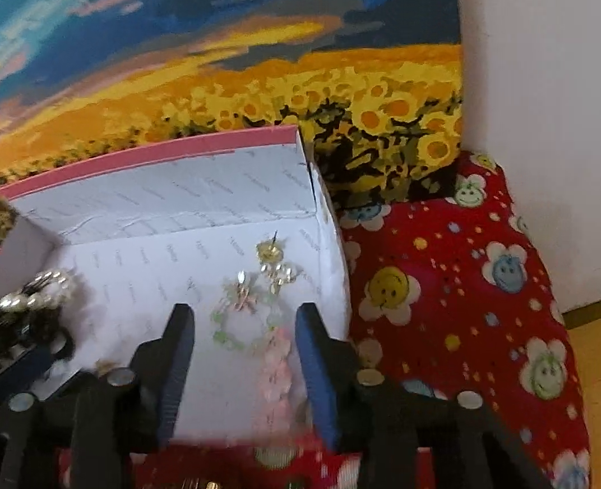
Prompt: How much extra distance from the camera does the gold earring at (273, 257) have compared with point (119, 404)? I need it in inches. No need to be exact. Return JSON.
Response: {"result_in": 6}

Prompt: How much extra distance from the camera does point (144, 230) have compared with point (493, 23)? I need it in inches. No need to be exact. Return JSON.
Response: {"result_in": 3}

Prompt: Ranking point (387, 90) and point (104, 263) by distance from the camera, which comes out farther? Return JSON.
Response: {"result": "point (104, 263)"}

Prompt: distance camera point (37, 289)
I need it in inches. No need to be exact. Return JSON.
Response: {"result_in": 9}

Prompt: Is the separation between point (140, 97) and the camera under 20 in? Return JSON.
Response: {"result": true}

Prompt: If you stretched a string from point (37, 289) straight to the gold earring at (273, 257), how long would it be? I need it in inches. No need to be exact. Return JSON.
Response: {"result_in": 8}

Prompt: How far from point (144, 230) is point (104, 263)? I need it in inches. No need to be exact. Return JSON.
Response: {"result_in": 2}

